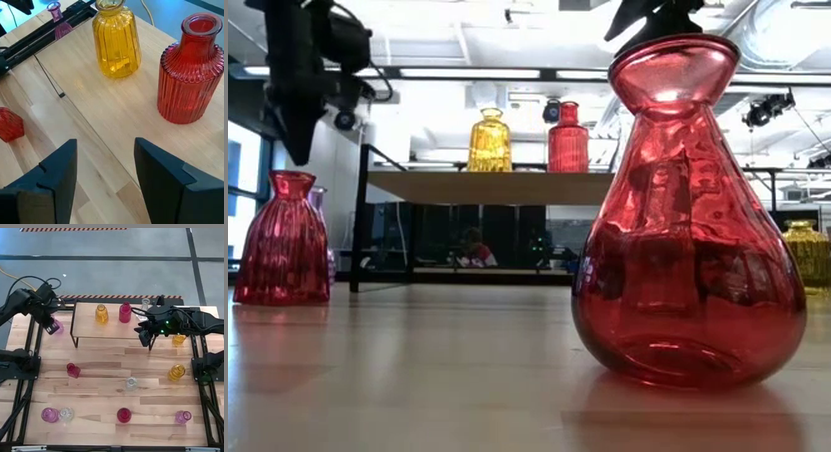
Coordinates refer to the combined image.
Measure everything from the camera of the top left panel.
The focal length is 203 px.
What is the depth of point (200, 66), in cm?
18.3
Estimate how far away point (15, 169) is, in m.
0.443
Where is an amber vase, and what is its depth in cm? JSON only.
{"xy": [117, 40], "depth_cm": 26.1}
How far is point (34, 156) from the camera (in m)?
0.449
